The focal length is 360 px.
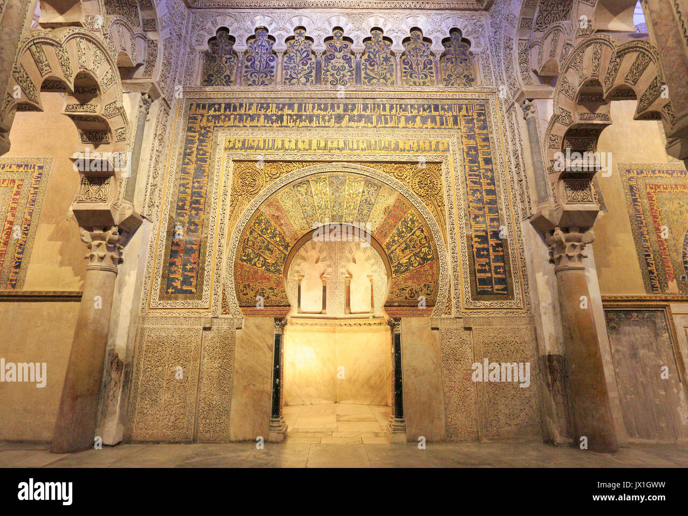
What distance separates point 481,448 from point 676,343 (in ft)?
9.08

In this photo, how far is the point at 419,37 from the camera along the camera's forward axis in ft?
18.0

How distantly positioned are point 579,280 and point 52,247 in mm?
6296

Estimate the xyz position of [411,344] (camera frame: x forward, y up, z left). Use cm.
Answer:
(424, -102, -80)

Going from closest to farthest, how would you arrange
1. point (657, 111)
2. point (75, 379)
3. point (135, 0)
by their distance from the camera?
point (657, 111)
point (75, 379)
point (135, 0)

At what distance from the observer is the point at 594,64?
11.6 feet

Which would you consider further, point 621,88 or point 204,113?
point 204,113

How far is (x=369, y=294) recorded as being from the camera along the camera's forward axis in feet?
25.3

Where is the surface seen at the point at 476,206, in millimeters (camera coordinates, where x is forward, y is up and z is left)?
(4695, 670, -1720)

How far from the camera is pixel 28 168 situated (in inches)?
184

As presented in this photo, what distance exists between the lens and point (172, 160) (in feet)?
15.7

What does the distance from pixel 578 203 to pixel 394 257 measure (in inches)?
84.7

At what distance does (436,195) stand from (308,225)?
1.72m

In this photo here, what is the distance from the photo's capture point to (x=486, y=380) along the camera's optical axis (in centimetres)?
412

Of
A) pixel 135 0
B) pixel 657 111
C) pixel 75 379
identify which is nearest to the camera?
pixel 657 111

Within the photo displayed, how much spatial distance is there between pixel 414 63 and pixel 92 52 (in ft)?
13.3

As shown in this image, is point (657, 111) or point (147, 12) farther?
point (147, 12)

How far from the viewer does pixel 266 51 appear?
539 cm

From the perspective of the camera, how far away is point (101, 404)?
3.77 metres

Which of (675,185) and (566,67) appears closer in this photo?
(566,67)

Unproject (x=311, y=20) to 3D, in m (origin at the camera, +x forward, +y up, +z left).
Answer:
(5.45, 3.59, 0.49)

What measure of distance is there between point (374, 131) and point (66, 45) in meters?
3.44

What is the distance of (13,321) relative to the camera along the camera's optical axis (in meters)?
4.22
